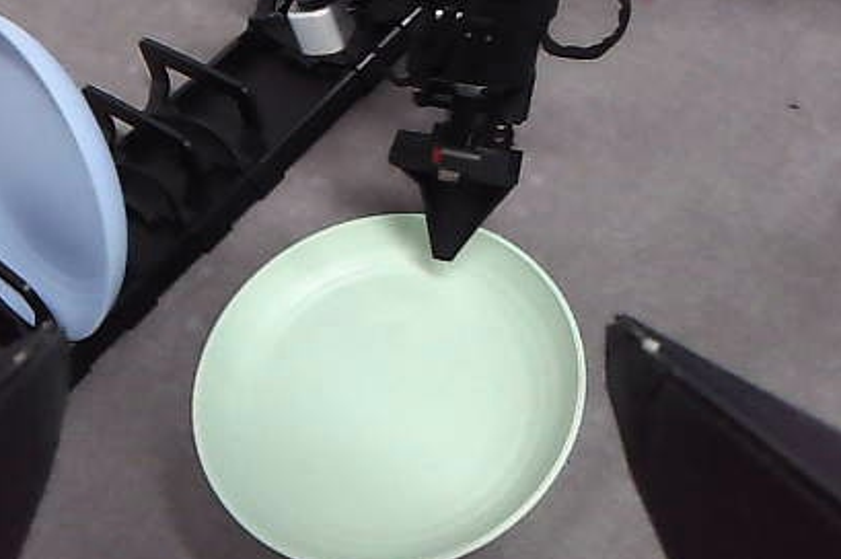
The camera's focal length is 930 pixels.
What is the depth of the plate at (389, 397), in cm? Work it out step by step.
True span: about 20.0 cm
Edge pixels: (210, 484), (565, 307)
Span in pixels = sqrt((565 - 210)^2 + (484 - 307)^2) = 397 px
Distance from the camera = focal length * true span / span in pixels = 930 * 20.0 / 397 = 46.9 cm
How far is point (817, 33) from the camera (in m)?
0.594
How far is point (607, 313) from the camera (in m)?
0.497
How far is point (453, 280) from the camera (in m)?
0.521
